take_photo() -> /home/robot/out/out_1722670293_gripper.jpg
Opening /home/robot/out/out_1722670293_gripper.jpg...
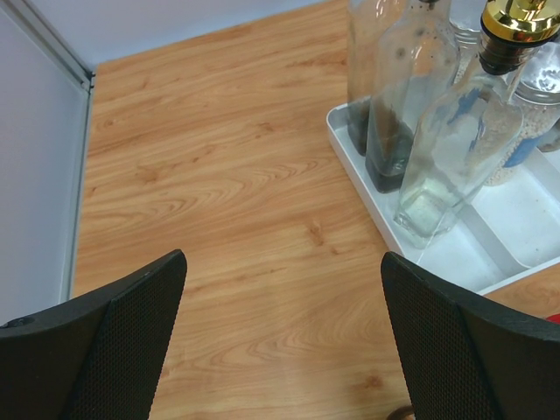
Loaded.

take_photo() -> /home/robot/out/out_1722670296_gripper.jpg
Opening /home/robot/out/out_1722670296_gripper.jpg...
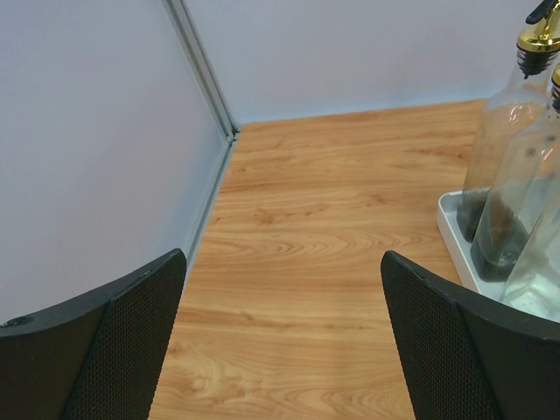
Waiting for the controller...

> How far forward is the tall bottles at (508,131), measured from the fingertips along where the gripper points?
roughly 18.9 centimeters
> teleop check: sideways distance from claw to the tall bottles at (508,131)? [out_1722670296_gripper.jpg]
right by 21.2 centimeters
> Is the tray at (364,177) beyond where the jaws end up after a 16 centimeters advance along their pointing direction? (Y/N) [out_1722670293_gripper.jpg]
Y
